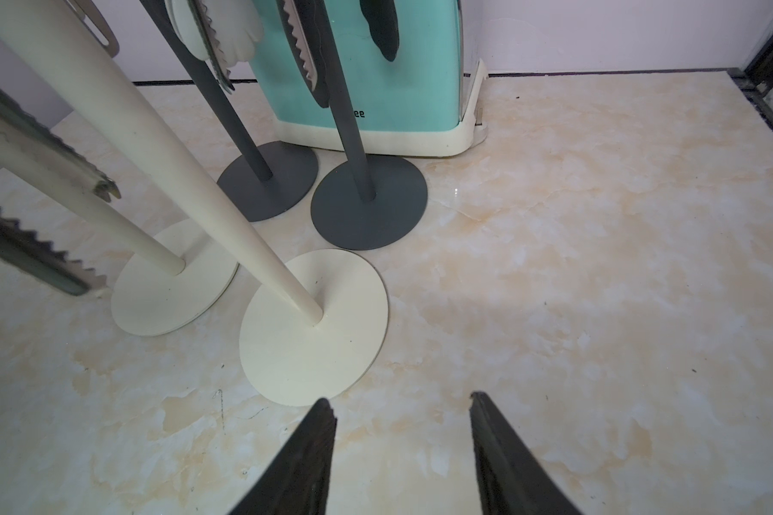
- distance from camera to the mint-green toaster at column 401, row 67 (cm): 28.3
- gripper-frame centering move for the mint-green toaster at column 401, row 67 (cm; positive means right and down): -0.3, -10.9
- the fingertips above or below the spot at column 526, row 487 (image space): above
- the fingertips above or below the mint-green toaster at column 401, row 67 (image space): below
